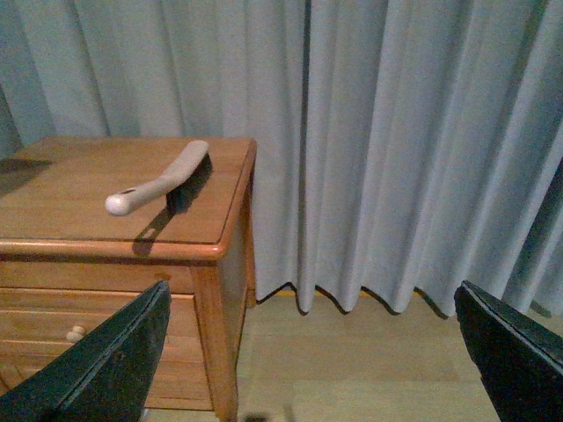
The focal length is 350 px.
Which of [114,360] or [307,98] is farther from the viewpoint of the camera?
[307,98]

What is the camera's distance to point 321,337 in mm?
990

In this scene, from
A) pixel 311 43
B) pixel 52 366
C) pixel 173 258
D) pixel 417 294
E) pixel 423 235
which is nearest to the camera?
pixel 52 366

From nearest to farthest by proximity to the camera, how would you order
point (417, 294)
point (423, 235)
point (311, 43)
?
point (311, 43) → point (423, 235) → point (417, 294)

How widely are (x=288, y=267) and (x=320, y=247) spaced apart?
0.131 metres

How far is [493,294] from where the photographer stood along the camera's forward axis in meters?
0.992

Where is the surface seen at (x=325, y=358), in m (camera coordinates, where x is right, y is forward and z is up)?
(0.116, 0.927, -0.380)

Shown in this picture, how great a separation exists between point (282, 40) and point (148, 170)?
0.367 m

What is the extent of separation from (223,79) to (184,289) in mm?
447

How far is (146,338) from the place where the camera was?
83 millimetres

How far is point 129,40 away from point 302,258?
650mm

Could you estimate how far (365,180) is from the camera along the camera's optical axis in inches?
32.23

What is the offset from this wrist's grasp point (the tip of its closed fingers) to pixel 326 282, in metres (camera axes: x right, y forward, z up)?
(0.132, 0.979, -0.186)

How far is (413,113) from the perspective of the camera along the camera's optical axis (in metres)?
0.772

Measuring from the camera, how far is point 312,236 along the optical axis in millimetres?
915

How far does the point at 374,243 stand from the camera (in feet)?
3.217

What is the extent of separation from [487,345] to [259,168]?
2.533 feet

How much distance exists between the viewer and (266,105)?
75.0 cm

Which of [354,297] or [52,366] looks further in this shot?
[354,297]

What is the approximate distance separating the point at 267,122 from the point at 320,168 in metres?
0.157

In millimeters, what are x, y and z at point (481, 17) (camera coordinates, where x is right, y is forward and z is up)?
(366, 635, 363)

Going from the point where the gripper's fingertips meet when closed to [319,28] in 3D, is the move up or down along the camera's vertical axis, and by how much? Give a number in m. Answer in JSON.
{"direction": "up", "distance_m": 0.364}

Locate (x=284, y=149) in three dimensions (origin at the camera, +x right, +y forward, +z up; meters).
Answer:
(0.007, 0.817, 0.154)

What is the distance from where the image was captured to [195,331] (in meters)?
0.553

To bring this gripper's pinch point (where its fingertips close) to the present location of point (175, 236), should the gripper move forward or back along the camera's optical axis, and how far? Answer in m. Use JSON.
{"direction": "forward", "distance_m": 0.364}

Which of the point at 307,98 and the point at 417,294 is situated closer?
the point at 307,98

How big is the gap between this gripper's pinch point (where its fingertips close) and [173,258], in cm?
39.0
